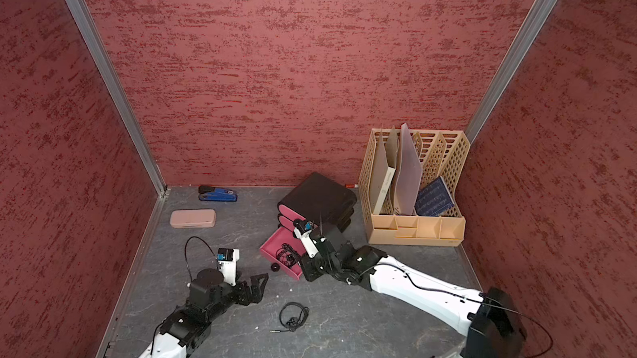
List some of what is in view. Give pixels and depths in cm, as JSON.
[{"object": "beige file organizer rack", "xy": [409, 182], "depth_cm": 103.3}, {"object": "beige cardboard folder", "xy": [382, 178], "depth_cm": 91.2}, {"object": "pink pencil case", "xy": [180, 218], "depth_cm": 110.8}, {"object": "translucent plastic folder", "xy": [410, 170], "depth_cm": 101.3}, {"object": "blue black stapler", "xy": [207, 193], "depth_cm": 118.7}, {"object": "dark blue notebook", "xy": [435, 198], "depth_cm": 103.4}]
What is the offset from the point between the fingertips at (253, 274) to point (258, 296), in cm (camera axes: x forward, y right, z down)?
-9.2, 2.4, 3.6
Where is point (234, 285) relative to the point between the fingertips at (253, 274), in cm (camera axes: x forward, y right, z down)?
-9.7, -3.6, 0.7
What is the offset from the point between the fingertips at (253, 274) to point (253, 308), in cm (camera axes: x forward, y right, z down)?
8.7, -0.9, 12.4
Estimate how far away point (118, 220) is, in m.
0.981
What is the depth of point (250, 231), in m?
1.100
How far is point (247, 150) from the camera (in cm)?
112.2
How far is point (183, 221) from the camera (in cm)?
108.4
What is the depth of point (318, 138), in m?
1.080
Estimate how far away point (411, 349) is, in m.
0.831
